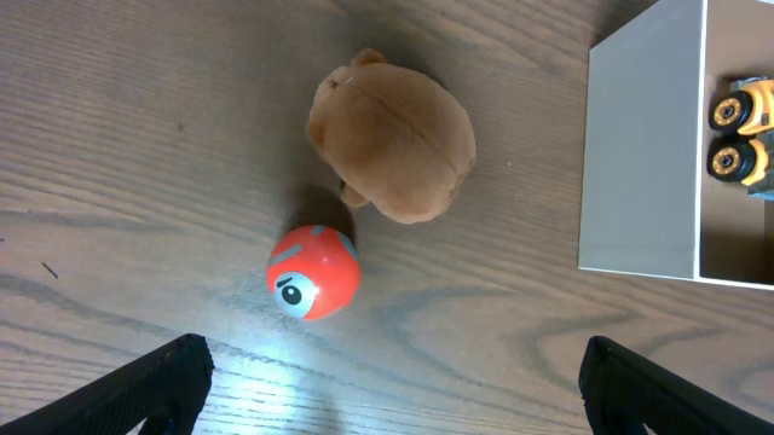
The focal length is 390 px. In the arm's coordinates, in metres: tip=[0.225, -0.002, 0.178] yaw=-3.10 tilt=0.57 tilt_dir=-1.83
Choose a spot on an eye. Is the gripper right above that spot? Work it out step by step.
Eye: pixel (296, 290)
Spot straight below the gripper: (343, 294)
Gap right in the picture ≈ -0.027 m
Gap up in the picture ≈ 0.002 m
Picture right, in the arm's axes = (cos(yaw), sin(yaw)) = (cos(-3.10), sin(-3.10)) = (-0.999, -0.042)
Picture up, in the arm's axes = (-sin(yaw), cos(yaw)) = (0.042, -0.999)
Move = gap right × picture right + gap up × picture up = -0.027 × (-0.999, -0.042) + 0.002 × (0.042, -0.999) = (0.027, -0.001) m
Target = tip + move = (0.225, -0.002) + (0.027, -0.001) = (0.252, -0.003) m
Distance to move = √(0.027² + (-0.001)²) = 0.027 m
Lined up (within 0.02 m)? 0.027 ≥ 0.02, so no
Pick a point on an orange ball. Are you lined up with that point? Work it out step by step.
Orange ball: pixel (312, 272)
Spot straight below the gripper: (343, 294)
Gap right in the picture ≈ -0.018 m
Gap up in the picture ≈ 0.013 m
Picture right, in the arm's axes = (cos(yaw), sin(yaw)) = (cos(-3.10), sin(-3.10)) = (-0.999, -0.042)
Picture up, in the arm's axes = (-sin(yaw), cos(yaw)) = (0.042, -0.999)
Move = gap right × picture right + gap up × picture up = -0.018 × (-0.999, -0.042) + 0.013 × (0.042, -0.999) = (0.019, -0.012) m
Target = tip + move = (0.225, -0.002) + (0.019, -0.012) = (0.244, -0.014) m
Distance to move = √(0.019² + (-0.012)²) = 0.022 m
Lined up (within 0.02 m)? 0.022 ≥ 0.02, so no
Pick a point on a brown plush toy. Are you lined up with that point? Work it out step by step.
Brown plush toy: pixel (391, 131)
Spot straight below the gripper: (343, 294)
Gap right in the picture ≈ 0.022 m
Gap up in the picture ≈ 0.091 m
Picture right, in the arm's axes = (cos(yaw), sin(yaw)) = (cos(-3.10), sin(-3.10)) = (-0.999, -0.042)
Picture up, in the arm's axes = (-sin(yaw), cos(yaw)) = (0.042, -0.999)
Move = gap right × picture right + gap up × picture up = 0.022 × (-0.999, -0.042) + 0.091 × (0.042, -0.999) = (-0.018, -0.092) m
Target = tip + move = (0.225, -0.002) + (-0.018, -0.092) = (0.207, -0.094) m
Distance to move = √((-0.018)² + (-0.092)²) = 0.094 m
Lined up (within 0.02 m)? 0.094 ≥ 0.02, so no
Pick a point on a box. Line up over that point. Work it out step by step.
Box: pixel (675, 225)
Spot straight below the gripper: (343, 294)
Gap right in the picture ≈ 0.188 m
Gap up in the picture ≈ 0.041 m
Picture right, in the arm's axes = (cos(yaw), sin(yaw)) = (cos(-3.10), sin(-3.10)) = (-0.999, -0.042)
Picture up, in the arm's axes = (-sin(yaw), cos(yaw)) = (0.042, -0.999)
Move = gap right × picture right + gap up × picture up = 0.188 × (-0.999, -0.042) + 0.041 × (0.042, -0.999) = (-0.186, -0.049) m
Target = tip + move = (0.225, -0.002) + (-0.186, -0.049) = (0.039, -0.051) m
Distance to move = √((-0.186)² + (-0.049)²) = 0.192 m
Lined up to begin with (within 0.02 m)? 0.192 ≥ 0.02, so no
